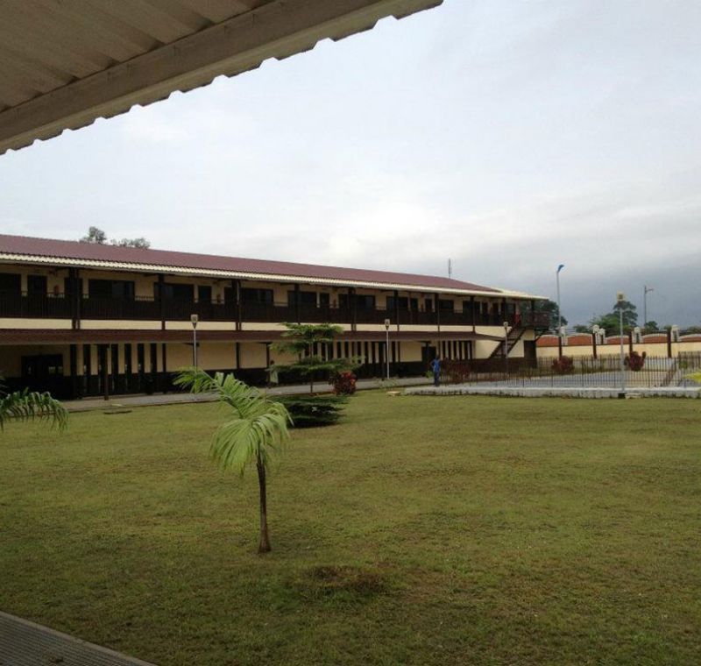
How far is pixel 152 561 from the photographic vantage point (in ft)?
19.1

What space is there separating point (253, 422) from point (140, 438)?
378 inches

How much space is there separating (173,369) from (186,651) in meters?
26.9

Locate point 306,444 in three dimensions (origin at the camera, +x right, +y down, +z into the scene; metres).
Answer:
(-0.84, 2.11, 12.76)

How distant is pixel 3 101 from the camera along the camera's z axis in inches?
165

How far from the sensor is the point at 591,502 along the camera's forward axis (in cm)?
743

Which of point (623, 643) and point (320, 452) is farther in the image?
point (320, 452)

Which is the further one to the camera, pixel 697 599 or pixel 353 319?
pixel 353 319

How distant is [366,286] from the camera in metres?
36.1

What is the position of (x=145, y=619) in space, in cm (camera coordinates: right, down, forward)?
(-138, 192, 452)

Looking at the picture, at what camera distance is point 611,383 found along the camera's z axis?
86.2ft

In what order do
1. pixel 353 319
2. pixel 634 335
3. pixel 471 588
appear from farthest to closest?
1. pixel 634 335
2. pixel 353 319
3. pixel 471 588

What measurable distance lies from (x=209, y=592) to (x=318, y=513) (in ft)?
7.83

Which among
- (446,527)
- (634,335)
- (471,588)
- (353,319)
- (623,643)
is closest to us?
(623,643)

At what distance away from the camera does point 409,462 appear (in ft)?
34.2

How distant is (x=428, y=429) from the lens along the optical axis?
14.7 meters

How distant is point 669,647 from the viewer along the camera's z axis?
396cm

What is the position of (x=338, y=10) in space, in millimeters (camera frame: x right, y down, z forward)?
(-49, -1345, 2807)

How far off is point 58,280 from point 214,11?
1022 inches

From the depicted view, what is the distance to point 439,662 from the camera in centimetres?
383

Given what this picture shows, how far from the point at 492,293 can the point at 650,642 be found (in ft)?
139

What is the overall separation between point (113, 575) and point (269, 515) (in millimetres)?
2131

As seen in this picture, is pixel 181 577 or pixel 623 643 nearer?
pixel 623 643
